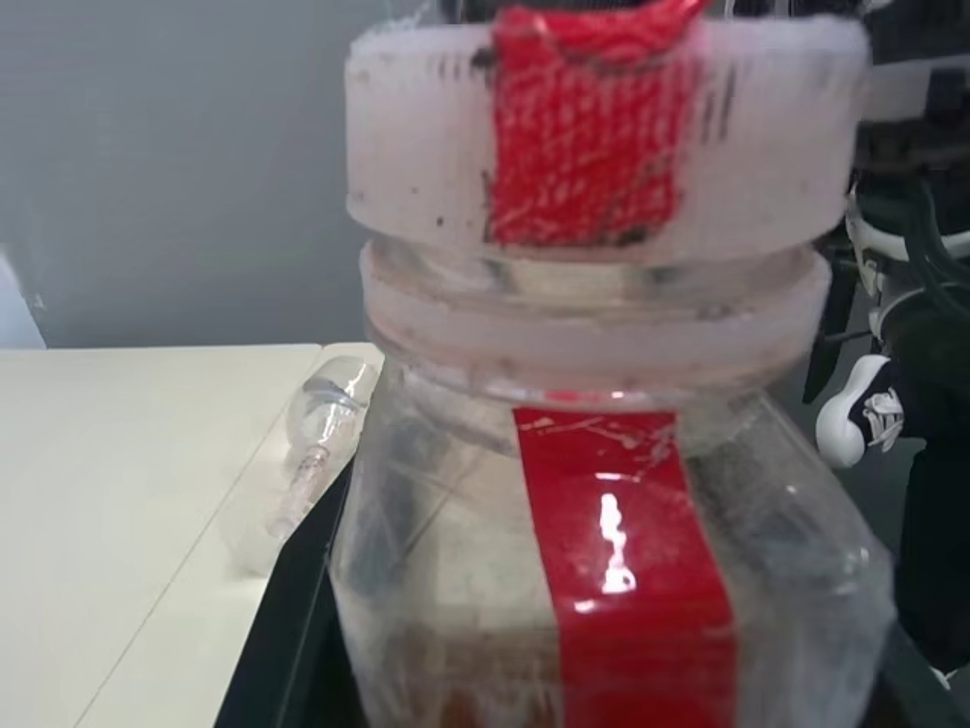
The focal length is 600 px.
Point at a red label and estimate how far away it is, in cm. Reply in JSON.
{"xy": [594, 105], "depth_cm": 6.4}
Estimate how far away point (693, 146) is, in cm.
6.7
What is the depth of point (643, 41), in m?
0.06
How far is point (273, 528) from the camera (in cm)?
38.9
